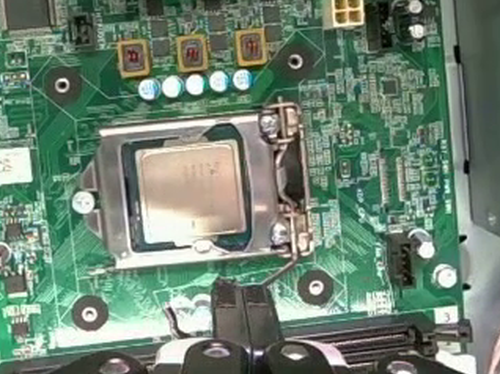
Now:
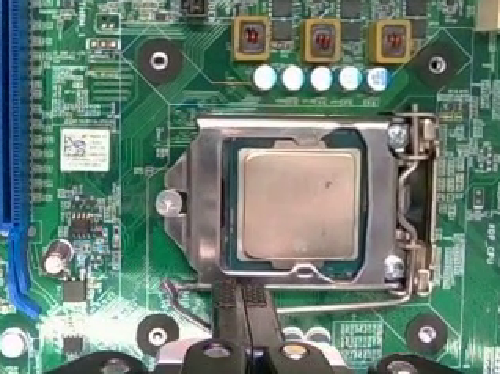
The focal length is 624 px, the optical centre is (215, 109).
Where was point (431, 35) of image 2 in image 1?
[287, 37]
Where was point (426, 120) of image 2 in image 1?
[289, 108]
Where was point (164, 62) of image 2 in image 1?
[66, 85]
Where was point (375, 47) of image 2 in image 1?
[237, 54]
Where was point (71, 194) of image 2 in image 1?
[3, 203]
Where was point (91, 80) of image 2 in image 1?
[8, 108]
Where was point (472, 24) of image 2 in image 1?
[320, 24]
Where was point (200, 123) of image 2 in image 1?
[102, 133]
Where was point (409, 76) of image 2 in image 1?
[274, 73]
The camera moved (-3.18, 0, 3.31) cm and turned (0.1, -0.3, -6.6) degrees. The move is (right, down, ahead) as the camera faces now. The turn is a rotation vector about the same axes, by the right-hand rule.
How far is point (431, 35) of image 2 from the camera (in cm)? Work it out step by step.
In image 1: (287, 37)
Lens distortion: small
With the camera's turn undone = (287, 37) rotated by (-0.1, 0.3, 6.6) degrees = (298, 47)
Parallax in x = 298 − 431 = -133 px
Pixels from centre = 298 − 215 = 83 px
Depth = (focal length × move right − pixels from centre × move ahead) ÷ parallax = (624 × (-3.18) − 83 × 3.31) ÷ (-133) = (-1984.32 − 274.73) ÷ (-133) = -2259.05 ÷ (-133) = 17.0 cm
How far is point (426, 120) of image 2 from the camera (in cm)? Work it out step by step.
In image 1: (289, 108)
Lens distortion: small
With the camera's turn undone = (289, 108) rotated by (-0.1, 0.3, 6.6) degrees = (292, 118)
Parallax in x = 292 − 426 = -134 px
Pixels from centre = 292 − 215 = 77 px
Depth = (focal length × move right − pixels from centre × move ahead) ÷ parallax = (624 × (-3.18) − 77 × 3.31) ÷ (-134) = (-1984.32 − 254.87) ÷ (-134) = -2239.19 ÷ (-134) = 16.7 cm
